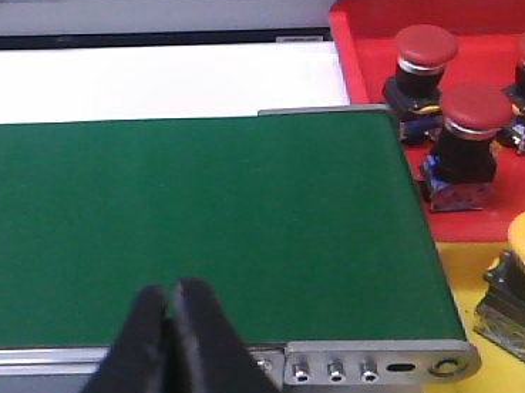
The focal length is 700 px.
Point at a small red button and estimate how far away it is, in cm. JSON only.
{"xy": [423, 43], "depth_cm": 43.3}
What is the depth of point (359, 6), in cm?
55.1
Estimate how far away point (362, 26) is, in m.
0.56
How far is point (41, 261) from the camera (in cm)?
33.8
